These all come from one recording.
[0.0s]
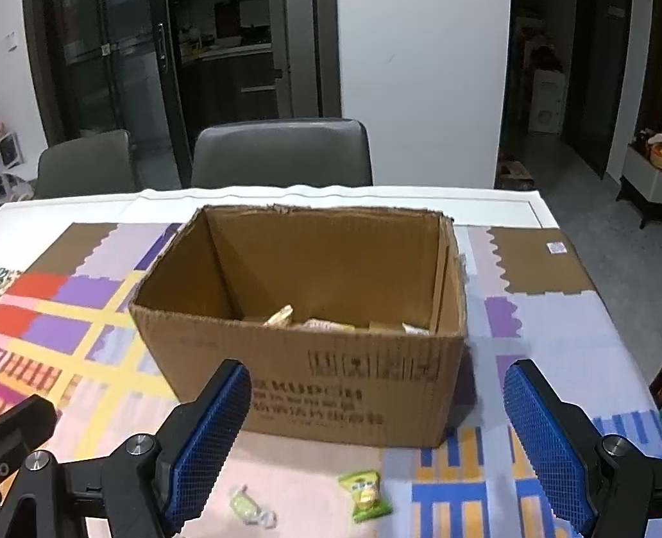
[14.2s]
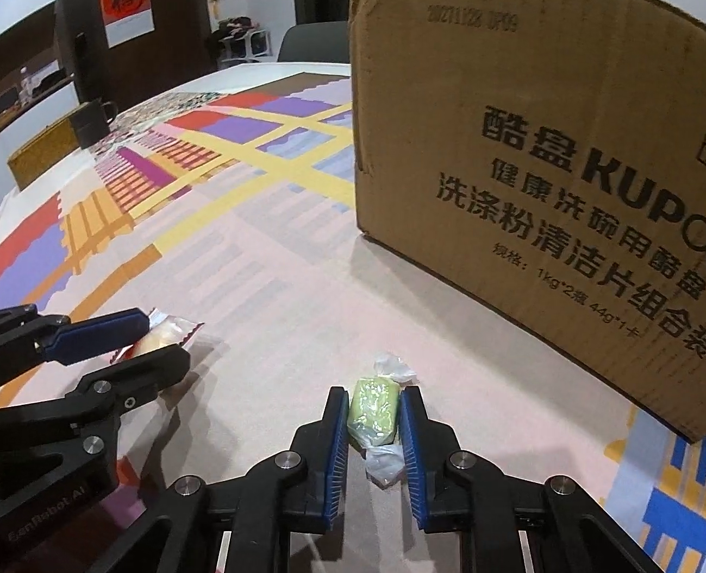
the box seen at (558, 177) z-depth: 91 millimetres
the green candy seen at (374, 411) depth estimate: 111 millimetres
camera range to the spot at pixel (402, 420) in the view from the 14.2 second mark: 102 millimetres
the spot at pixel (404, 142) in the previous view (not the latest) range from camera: 1397 millimetres
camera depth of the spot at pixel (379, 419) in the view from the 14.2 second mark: 109 millimetres
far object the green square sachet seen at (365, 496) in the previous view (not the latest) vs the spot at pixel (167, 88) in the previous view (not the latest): the spot at pixel (167, 88) in the previous view (not the latest)
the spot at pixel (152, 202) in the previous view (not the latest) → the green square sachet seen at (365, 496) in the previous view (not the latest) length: 691 millimetres
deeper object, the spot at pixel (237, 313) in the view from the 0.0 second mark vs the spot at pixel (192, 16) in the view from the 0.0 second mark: the spot at pixel (192, 16) in the view from the 0.0 second mark
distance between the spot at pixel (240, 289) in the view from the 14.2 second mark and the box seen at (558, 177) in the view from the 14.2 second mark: 159 millimetres
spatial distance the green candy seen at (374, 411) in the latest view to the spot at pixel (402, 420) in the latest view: 13 millimetres
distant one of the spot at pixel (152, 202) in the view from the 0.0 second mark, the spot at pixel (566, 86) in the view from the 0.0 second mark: the spot at pixel (566, 86) in the view from the 0.0 second mark
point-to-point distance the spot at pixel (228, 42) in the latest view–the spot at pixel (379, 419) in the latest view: 2320 millimetres
